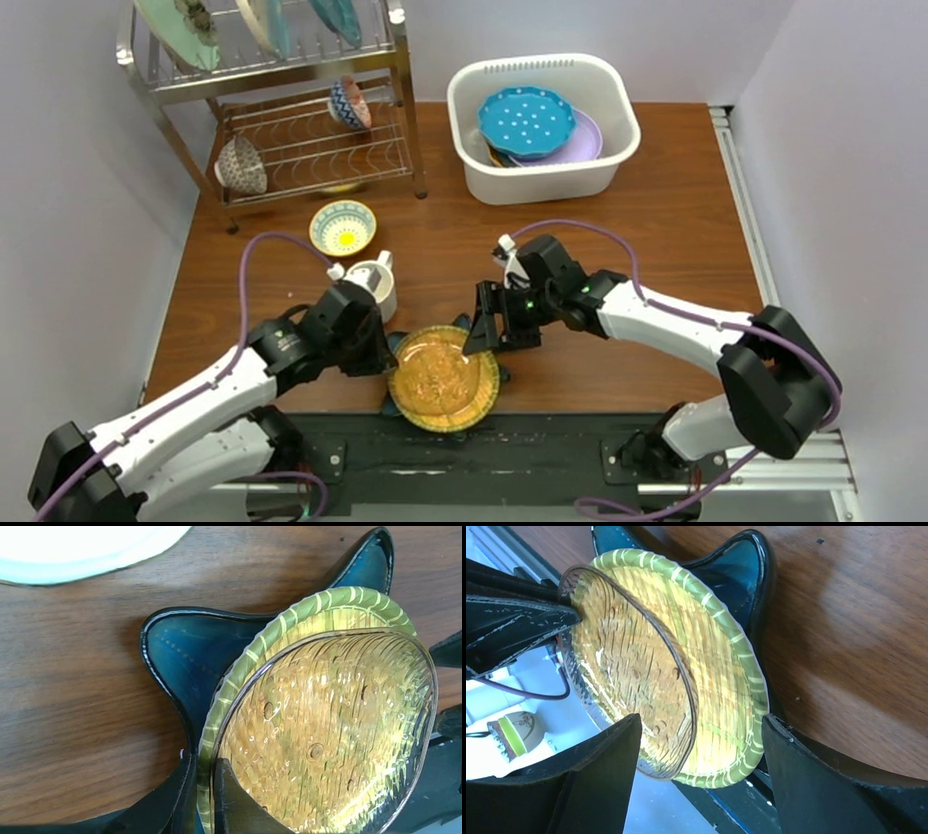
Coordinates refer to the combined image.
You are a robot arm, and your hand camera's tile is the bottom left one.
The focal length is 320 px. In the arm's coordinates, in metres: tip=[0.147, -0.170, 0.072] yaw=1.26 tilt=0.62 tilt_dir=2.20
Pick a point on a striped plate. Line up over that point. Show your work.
Striped plate: at (239, 667)
Spot straight below the gripper: (206, 763)
Gap right in the image ≈ 0.015 m
Gap up in the image ≈ 0.044 m
Image right, in the arm's axes = (cos(yaw), sin(yaw)) = (cos(1.26), sin(1.26)) = (0.306, 0.952)
Image up, in the arm's axes = (-sin(yaw), cos(yaw)) = (-0.952, 0.306)
Move = gap right × image right + gap up × image up = 0.015 × (0.306, 0.952) + 0.044 × (-0.952, 0.306) = (-0.037, 0.028) m
New position = tip + move = (0.147, -0.170) + (-0.037, 0.028) = (0.110, -0.142) m
Length of the move = √((-0.037)² + 0.028²) = 0.046 m
Already lined up (within 0.02 m)? 0.046 ≥ 0.02, so no
